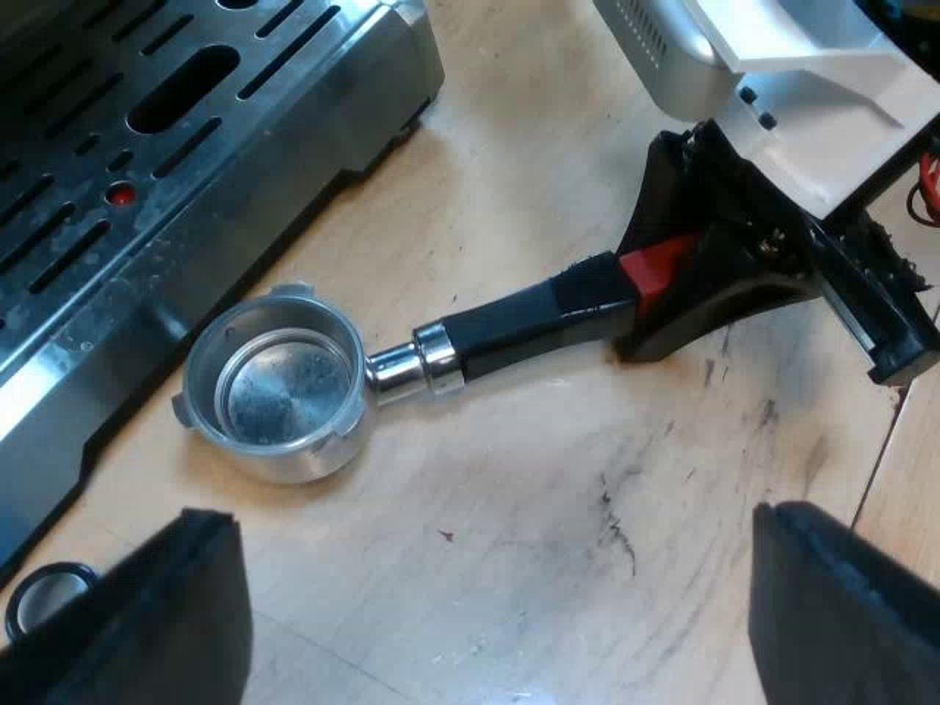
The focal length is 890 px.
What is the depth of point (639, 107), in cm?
43.8
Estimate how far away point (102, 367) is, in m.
0.295
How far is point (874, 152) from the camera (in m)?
0.251
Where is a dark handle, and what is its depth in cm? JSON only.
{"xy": [585, 304], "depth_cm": 30.8}
